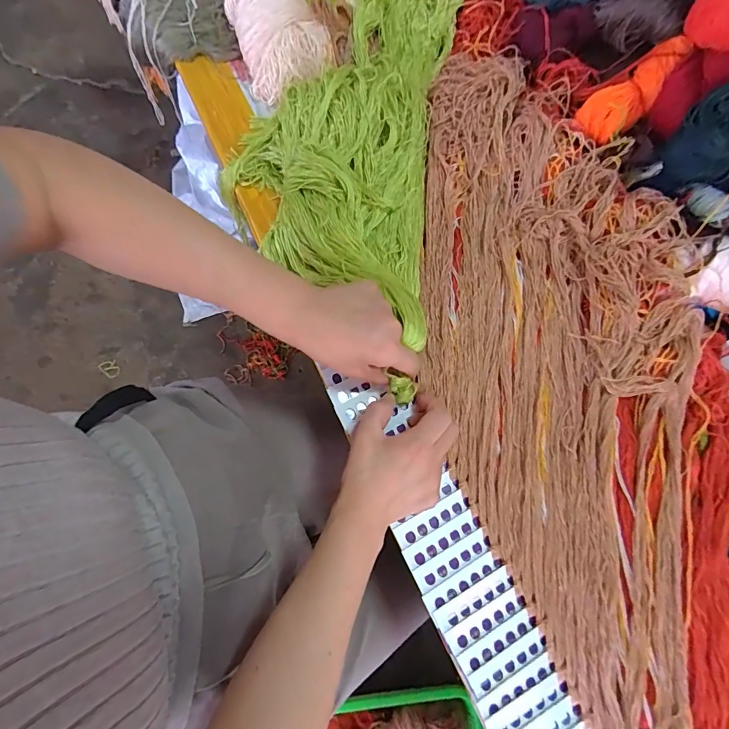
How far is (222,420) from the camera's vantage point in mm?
471

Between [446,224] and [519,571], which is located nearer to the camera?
[519,571]

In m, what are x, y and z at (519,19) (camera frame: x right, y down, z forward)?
(0.174, -0.389, 0.462)

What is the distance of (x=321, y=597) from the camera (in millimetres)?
325

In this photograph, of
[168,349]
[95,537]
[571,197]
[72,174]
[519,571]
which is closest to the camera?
[95,537]

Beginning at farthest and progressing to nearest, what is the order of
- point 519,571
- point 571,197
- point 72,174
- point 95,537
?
point 571,197 > point 519,571 > point 72,174 > point 95,537

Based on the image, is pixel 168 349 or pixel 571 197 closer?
pixel 571 197

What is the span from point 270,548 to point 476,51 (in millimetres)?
620

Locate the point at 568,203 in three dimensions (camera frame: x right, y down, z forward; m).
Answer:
(0.215, -0.169, 0.433)

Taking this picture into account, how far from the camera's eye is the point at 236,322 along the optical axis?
1.079 m

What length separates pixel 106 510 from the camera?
0.257m

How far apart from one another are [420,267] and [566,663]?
0.401m

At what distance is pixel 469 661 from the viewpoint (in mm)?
364

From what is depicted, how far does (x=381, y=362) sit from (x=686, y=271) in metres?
0.310

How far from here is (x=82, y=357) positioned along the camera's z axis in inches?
40.71

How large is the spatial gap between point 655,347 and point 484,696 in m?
0.362

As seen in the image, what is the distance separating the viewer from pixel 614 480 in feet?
1.291

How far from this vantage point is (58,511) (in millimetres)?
224

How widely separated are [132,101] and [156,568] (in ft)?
4.816

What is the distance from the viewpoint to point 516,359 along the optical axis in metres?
0.425

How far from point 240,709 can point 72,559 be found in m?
0.167

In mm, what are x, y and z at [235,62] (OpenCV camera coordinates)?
(-169, -394, 537)

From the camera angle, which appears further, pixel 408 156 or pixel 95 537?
pixel 408 156
